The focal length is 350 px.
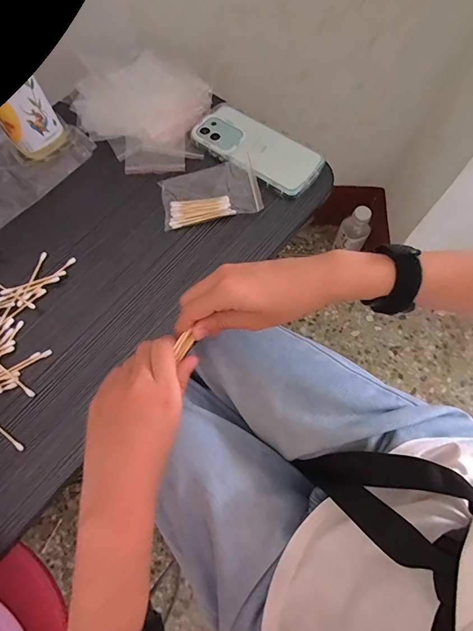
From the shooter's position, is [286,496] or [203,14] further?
[203,14]

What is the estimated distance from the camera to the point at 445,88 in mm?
534

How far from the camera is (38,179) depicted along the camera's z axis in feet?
1.464

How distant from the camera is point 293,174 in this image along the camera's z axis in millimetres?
433

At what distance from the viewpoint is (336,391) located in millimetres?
388

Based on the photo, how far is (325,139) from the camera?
0.719m

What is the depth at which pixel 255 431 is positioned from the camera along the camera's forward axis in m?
0.423

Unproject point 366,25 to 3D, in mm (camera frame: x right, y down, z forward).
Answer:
(194, -433, 527)

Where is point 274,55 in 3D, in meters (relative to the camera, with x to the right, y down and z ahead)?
(0.062, -0.425, 0.576)

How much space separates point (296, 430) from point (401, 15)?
1.903 ft

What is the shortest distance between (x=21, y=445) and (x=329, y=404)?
314 millimetres

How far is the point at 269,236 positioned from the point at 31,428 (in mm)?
331

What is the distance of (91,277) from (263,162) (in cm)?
24.9

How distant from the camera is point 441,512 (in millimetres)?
305

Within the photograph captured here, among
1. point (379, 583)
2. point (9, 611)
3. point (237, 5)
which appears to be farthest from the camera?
point (237, 5)

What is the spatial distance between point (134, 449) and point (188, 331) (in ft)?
0.326

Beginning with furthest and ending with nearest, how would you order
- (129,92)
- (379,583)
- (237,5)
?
1. (237,5)
2. (129,92)
3. (379,583)

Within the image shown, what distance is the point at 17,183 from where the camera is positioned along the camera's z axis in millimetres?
445

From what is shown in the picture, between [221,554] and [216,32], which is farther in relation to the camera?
[216,32]

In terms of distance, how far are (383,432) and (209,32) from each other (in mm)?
626

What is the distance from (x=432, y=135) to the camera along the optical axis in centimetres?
60.7

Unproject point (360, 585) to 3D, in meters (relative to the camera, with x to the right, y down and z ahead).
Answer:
(0.107, 0.233, 0.305)

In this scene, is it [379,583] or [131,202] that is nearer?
[379,583]
